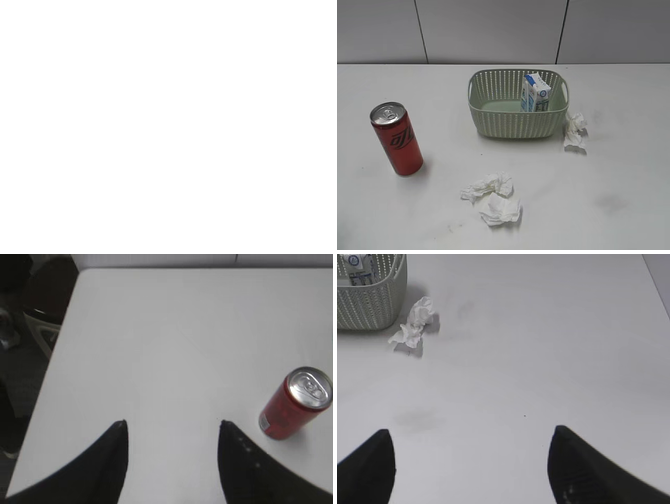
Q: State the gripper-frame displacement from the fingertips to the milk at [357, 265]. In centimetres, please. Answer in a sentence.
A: The end effector reaches the milk at [357, 265] with its fingertips after moving 15.9 centimetres left, 5.5 centimetres up and 37.2 centimetres forward.
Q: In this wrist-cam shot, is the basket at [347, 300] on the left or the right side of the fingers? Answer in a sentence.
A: Compared with the jaws, the basket at [347, 300] is off to the left.
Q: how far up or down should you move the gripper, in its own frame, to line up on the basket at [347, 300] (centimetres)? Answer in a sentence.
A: In the gripper frame, the vertical correction needed to align with the basket at [347, 300] is 1.5 centimetres up.
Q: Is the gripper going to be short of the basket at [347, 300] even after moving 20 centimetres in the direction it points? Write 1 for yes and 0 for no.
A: 1
